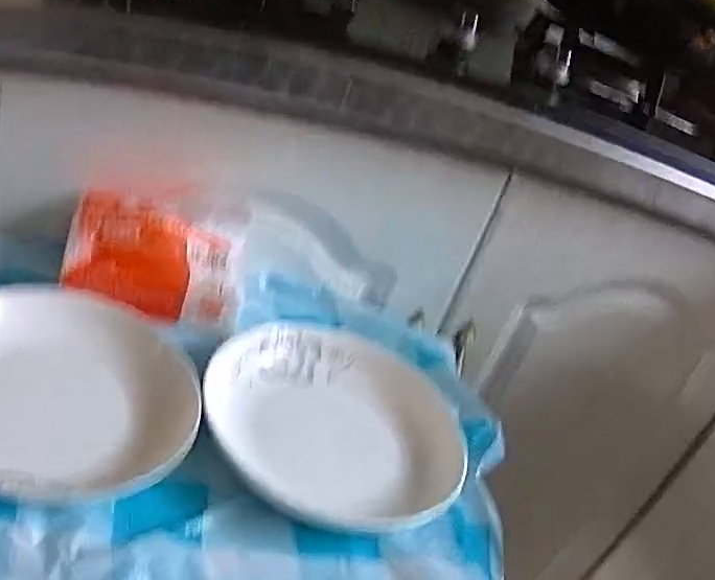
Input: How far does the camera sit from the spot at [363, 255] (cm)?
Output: 66.3 cm
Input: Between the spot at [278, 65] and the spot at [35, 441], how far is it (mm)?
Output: 299 mm
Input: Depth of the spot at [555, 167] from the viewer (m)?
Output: 0.620 m
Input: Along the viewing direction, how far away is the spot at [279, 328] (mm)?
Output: 567 mm
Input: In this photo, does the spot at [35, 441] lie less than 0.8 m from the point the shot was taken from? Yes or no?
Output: yes
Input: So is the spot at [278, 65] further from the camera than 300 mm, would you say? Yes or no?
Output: yes
